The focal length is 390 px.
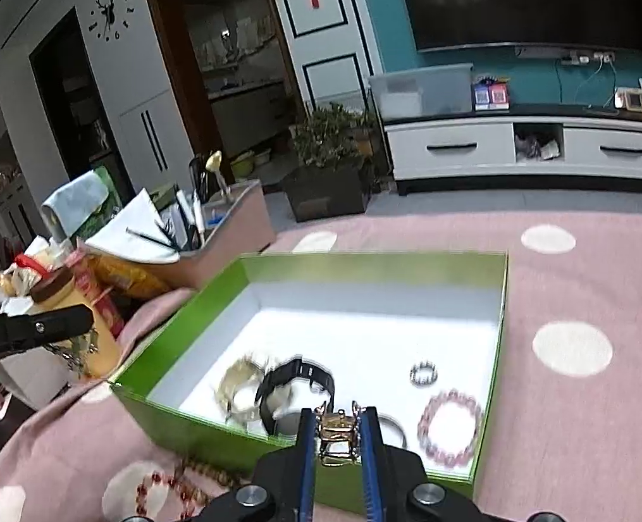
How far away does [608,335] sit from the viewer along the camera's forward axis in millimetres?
269

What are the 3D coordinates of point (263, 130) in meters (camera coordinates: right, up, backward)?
(-0.567, 1.292, -3.664)

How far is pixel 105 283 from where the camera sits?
506 mm

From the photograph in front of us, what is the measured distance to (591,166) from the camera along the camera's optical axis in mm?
1460

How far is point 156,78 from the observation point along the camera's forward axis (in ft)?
7.937

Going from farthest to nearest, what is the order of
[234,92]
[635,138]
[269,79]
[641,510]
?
[269,79], [234,92], [635,138], [641,510]

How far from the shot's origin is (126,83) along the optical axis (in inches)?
99.29

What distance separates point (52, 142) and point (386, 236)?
3.903 meters

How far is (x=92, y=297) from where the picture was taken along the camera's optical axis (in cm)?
48.1

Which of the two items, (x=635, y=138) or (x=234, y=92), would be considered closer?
(x=635, y=138)

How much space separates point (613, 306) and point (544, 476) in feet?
0.668

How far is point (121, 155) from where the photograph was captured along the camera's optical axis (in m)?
2.913

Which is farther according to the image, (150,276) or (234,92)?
(234,92)

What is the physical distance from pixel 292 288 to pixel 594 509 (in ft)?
1.119

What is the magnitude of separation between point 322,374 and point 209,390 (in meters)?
0.150

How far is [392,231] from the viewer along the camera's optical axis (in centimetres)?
54.4

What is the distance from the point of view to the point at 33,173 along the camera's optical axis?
288.2 cm

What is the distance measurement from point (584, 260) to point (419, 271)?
0.218 meters

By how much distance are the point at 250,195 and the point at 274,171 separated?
2.826m

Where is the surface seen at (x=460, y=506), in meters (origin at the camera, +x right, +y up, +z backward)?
(0.029, -0.050, -0.066)

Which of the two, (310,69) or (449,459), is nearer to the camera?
(449,459)

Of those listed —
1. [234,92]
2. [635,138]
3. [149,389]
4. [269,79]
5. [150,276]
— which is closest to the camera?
[149,389]

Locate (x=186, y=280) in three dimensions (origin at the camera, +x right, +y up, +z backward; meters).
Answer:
(-0.191, -0.024, -0.530)
